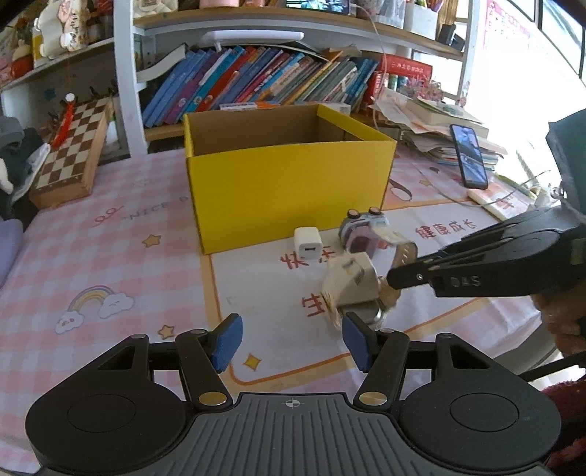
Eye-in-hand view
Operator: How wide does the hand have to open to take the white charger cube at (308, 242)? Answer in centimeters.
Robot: ~3.1 centimeters
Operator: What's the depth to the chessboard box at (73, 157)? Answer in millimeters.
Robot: ~378 millimeters
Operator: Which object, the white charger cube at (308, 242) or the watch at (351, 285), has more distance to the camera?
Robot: the white charger cube
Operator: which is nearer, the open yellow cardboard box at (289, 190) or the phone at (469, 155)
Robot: the open yellow cardboard box
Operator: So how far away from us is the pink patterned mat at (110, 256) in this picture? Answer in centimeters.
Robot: ~28.8 centimeters
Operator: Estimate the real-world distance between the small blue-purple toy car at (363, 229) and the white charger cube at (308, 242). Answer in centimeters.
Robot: ~6.3 centimeters
